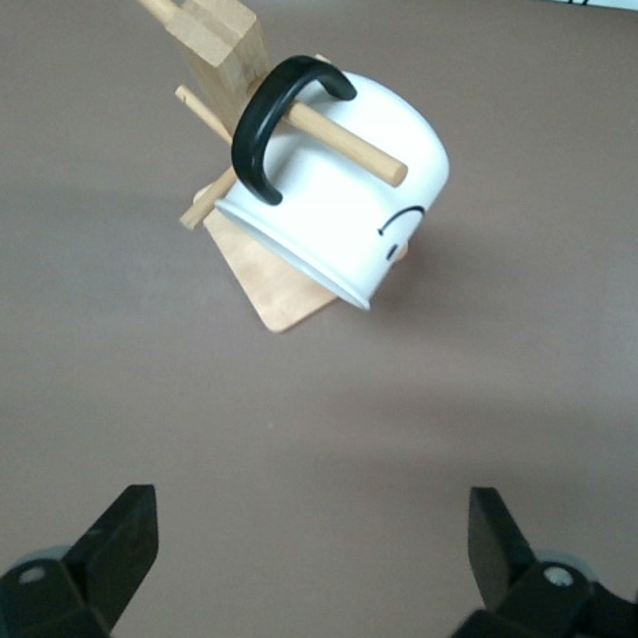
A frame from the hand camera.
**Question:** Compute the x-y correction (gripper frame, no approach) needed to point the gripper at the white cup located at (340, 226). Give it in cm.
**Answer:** Right: 0.7 cm / up: 9.5 cm.

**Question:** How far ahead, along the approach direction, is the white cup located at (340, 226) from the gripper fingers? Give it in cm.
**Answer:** 7.8 cm.

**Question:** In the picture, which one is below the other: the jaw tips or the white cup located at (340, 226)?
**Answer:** The jaw tips.

